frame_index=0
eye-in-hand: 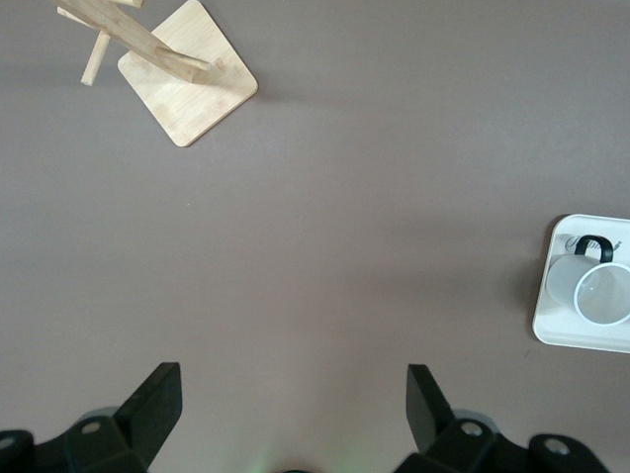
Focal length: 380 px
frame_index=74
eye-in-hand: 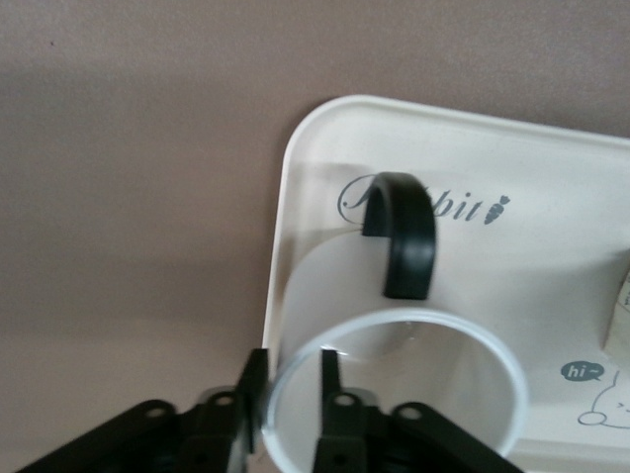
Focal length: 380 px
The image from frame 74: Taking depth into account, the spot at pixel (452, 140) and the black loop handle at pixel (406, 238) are 8 centimetres apart.
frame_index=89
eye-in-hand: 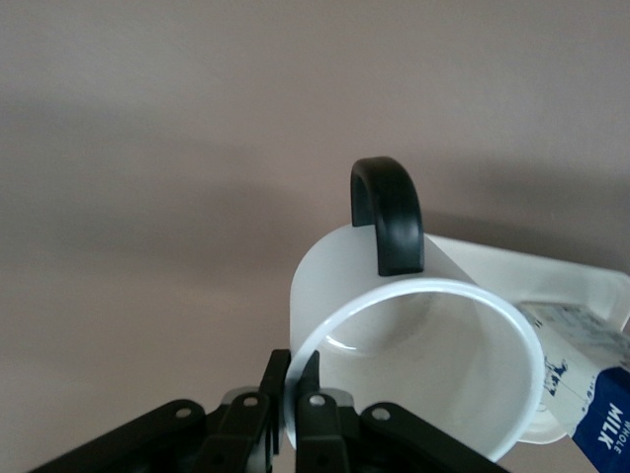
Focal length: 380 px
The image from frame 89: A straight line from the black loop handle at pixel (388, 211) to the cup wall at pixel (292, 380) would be 7 centimetres long.
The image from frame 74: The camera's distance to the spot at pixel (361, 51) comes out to 17 centimetres.
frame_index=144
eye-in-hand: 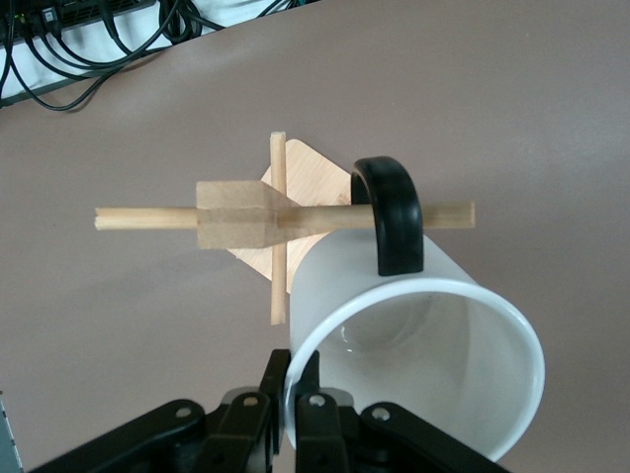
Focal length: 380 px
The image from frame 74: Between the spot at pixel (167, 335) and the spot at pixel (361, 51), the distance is 19 centimetres.
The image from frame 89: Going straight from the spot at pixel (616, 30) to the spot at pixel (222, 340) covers 46 centimetres.
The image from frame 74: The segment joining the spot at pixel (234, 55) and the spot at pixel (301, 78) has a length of 3 centimetres.
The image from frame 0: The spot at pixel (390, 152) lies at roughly 60 centimetres from the camera.
